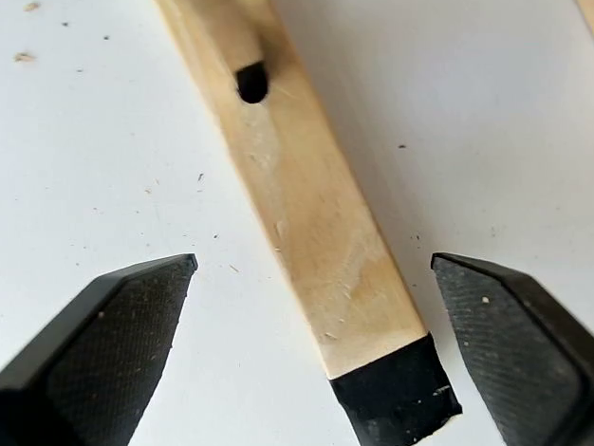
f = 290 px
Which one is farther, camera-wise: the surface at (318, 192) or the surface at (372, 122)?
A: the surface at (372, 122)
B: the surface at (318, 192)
A
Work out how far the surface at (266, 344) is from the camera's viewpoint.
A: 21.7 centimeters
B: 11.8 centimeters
B
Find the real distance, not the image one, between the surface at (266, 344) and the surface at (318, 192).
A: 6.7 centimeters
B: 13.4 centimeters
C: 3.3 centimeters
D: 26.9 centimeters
A
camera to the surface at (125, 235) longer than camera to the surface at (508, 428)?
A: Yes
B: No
A
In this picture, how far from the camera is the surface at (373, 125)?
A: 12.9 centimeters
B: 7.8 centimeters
A
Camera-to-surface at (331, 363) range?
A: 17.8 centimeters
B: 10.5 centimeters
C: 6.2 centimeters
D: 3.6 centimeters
B
